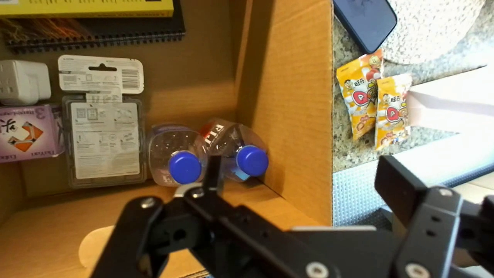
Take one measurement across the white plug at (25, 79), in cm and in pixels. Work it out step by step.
Physical size ≈ 5.0 cm
Endpoints: (25, 60), (25, 105)
Size in pixels = 105 − 60 = 45 px
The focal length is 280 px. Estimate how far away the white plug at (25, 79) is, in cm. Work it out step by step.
Distance = focal length × physical size / size in pixels = 280 × 5.0 / 45 = 31.1 cm
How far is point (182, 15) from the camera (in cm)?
41.5
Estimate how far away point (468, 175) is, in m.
2.039
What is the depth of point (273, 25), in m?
0.314
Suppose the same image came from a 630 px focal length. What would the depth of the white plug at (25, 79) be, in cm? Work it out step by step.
Distance = focal length × physical size / size in pixels = 630 × 5.0 / 45 = 70.0 cm
